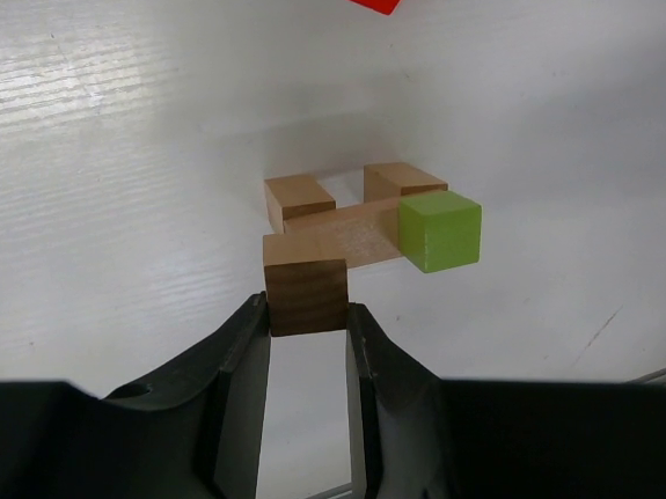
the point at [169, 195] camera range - 9 in
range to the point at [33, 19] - 7 in
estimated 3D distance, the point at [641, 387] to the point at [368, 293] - 10 in
